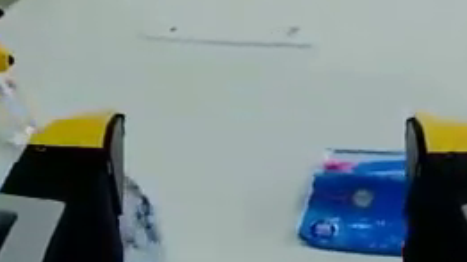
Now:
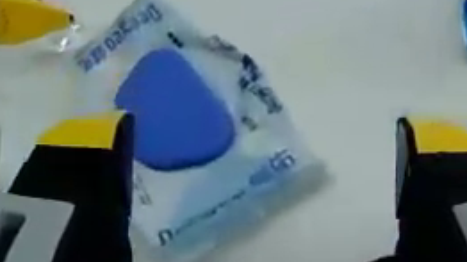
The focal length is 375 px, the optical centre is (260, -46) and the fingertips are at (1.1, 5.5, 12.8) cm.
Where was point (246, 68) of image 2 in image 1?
[143, 206]
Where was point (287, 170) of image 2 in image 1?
out of view
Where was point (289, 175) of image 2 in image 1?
out of view
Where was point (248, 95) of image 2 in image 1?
[139, 225]
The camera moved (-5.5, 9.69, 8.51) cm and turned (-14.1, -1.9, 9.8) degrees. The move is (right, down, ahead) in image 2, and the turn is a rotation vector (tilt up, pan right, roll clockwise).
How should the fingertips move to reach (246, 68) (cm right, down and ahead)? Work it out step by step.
Same point in image 1: (143, 206)
Lens distortion: too large to triangulate
Depth ~ 24.7 cm
Right of the camera ~ -1.0 cm
Down from the camera ~ 7.8 cm
From the fingertips = (right, down, depth) - fingertips = (-1.0, 7.8, 24.7) - (1.1, 5.5, 12.8) = (-2.1, 2.3, 11.9) cm
If I closed now, would that point be between the fingertips? no
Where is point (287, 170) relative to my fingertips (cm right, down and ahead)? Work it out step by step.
Same point in image 1: out of view, so can't triangulate
Depth ~ 17.7 cm
Right of the camera ~ 1.4 cm
Down from the camera ~ 11.6 cm
From the fingertips = (right, down, depth) - fingertips = (1.4, 11.6, 17.7) - (1.1, 5.5, 12.8) = (0.3, 6.1, 4.9) cm
If I closed now, would that point be between the fingertips? no
